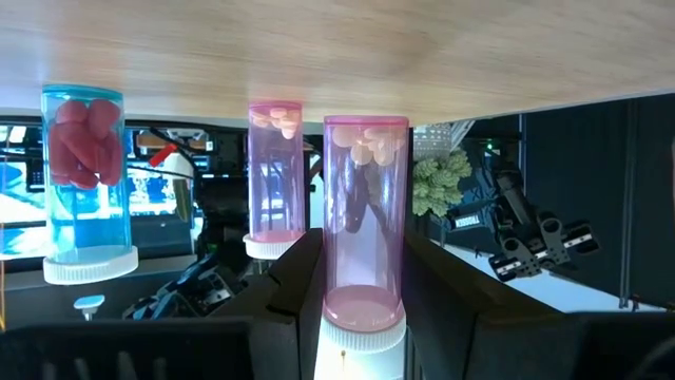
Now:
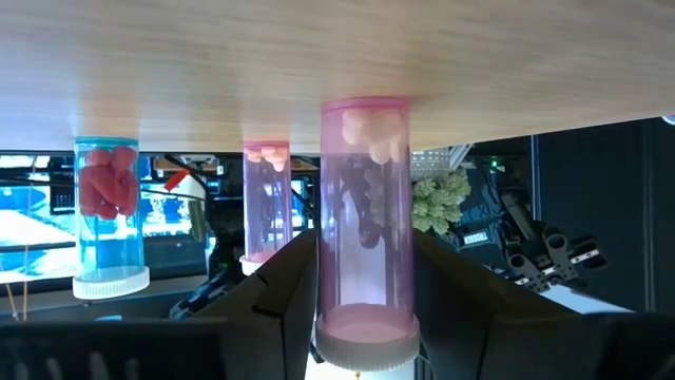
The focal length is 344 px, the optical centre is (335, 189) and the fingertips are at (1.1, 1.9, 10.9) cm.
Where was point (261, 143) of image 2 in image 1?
[269, 103]
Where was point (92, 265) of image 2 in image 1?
[68, 244]
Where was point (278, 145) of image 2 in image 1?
[290, 106]
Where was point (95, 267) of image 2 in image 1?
[72, 246]
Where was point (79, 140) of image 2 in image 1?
[48, 89]
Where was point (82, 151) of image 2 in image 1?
[53, 104]
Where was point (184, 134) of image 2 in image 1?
[179, 90]
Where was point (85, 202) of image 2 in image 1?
[58, 167]
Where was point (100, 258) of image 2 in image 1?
[78, 236]
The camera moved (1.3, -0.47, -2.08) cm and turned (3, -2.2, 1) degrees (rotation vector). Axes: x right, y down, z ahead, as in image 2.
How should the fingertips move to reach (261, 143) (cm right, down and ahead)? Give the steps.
In image 1: (269, 103)
Lens distortion: small
Corrected for the turn = (269, 103) rotated by (-3, 2.2, -1) degrees = (282, 123)
Parallax in x = 282 - 261 = 21 px
Pixels from centre = 282 - 335 = -53 px
Depth = (focal length * move right - pixels from centre * move ahead) / parallax = (344 * 1.3 - (-53) * (-2.08)) / 21 = (447.2 - 110.24) / 21 = 336.96 / 21 = 16.0 cm
Right of the camera = (x - centre x) * depth / focal length = (261 - 335) * 16.0 / 344 = -3.4 cm
Down from the camera = (y - centre y) * depth / focal length = (143 - 189) * 16.0 / 344 = -2.1 cm
Offset = (right, down, depth) - fingertips = (-3.4, -2.1, 16.0) - (1.1, 1.9, 10.9) = (-4.5, -4.0, 5.1) cm
Is that point where the fingertips would close? no
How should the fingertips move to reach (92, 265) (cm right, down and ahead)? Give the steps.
In image 1: (68, 244)
Lens distortion: small
Corrected for the turn = (68, 244) rotated by (-3, 2.2, -1) degrees = (87, 265)
Parallax in x = 87 - 92 = -5 px, too small to triangulate
Depth by eye ≈ 13.2 cm
Right of the camera ≈ -9.5 cm
Down from the camera ≈ 2.9 cm
Offset = (right, down, depth) - fingertips = (-9.5, 2.9, 13.2) - (1.1, 1.9, 10.9) = (-10.6, 1.0, 2.3) cm
Is that point where the fingertips would close? no
